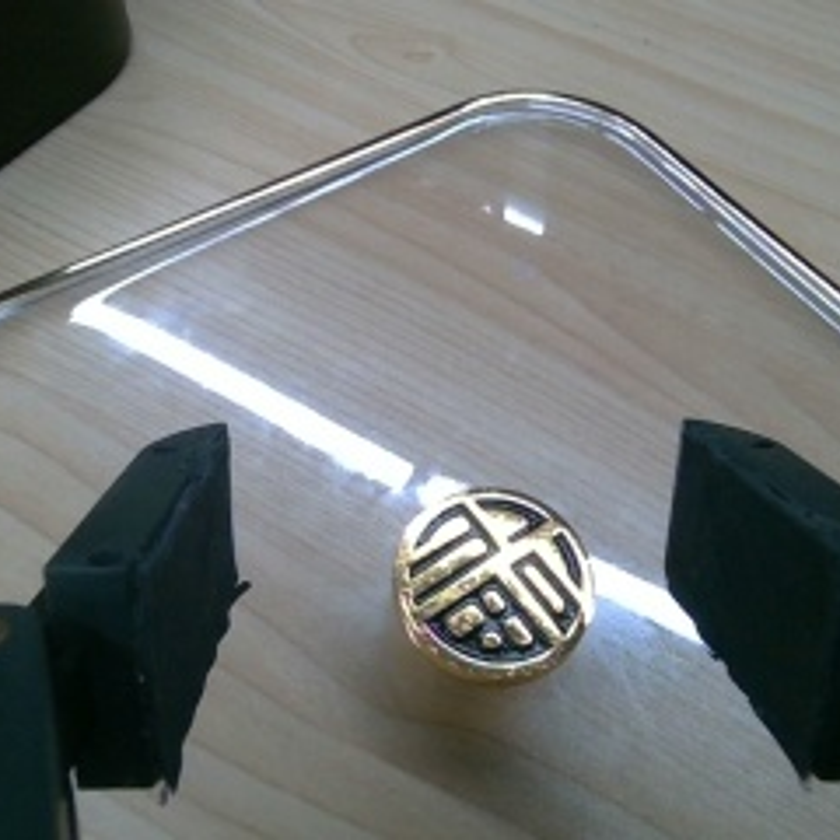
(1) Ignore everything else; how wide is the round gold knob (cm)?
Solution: 3.3
